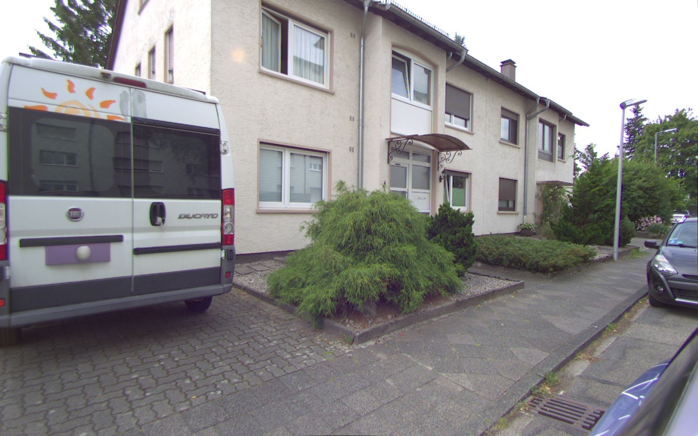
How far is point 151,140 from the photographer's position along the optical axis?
3432mm

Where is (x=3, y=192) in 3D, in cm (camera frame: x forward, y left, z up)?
(275, 260, 16)

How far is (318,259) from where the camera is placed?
173 inches

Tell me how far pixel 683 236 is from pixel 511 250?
3043 millimetres

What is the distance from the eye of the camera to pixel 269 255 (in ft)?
24.8

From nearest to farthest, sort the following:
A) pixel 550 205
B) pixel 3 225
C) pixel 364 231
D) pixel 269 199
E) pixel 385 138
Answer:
1. pixel 3 225
2. pixel 364 231
3. pixel 269 199
4. pixel 385 138
5. pixel 550 205

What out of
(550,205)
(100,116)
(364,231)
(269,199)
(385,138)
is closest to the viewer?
(100,116)

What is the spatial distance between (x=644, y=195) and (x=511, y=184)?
11.9m

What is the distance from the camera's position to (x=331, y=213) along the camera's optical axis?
15.8 ft

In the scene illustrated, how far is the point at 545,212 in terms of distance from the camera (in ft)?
51.6

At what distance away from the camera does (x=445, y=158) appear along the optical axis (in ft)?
34.2

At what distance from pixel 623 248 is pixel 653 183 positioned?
12.4m

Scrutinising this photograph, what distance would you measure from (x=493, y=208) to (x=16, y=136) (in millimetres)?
14067

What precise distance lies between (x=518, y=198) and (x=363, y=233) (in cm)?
1341

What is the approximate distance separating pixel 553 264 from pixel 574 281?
0.49 m

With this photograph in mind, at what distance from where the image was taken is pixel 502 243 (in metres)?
8.35

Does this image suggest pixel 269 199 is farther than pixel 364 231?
Yes

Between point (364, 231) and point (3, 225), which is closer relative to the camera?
point (3, 225)

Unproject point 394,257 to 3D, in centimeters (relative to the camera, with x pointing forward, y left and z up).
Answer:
(444, -61, -51)

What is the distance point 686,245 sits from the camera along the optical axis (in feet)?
18.4

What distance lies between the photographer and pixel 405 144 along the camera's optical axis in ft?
31.5

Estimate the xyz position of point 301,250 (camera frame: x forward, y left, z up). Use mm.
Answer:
(5102, 599, -504)

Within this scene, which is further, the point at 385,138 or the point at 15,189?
the point at 385,138
